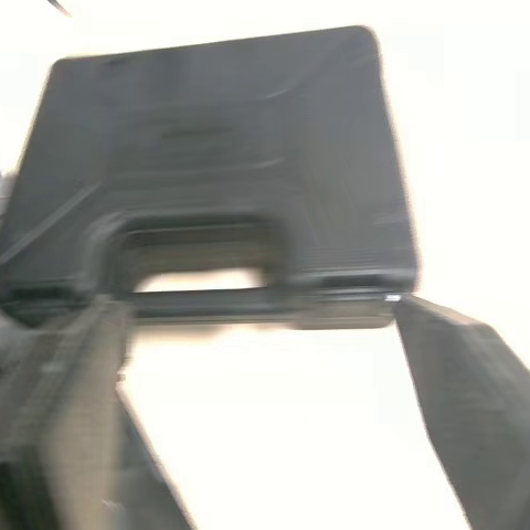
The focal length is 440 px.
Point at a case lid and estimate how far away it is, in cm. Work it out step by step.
Position in the image: (237, 154)
Endpoints: (19, 177), (400, 177)
Apparent size = 400 - 19 = 381 px
Real size ≈ 19.7 cm
Depth = focal length × real size / apparent size = 440 × 19.7 / 381 = 22.8 cm
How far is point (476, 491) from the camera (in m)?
0.07
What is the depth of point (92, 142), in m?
0.24
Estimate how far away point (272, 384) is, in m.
0.23
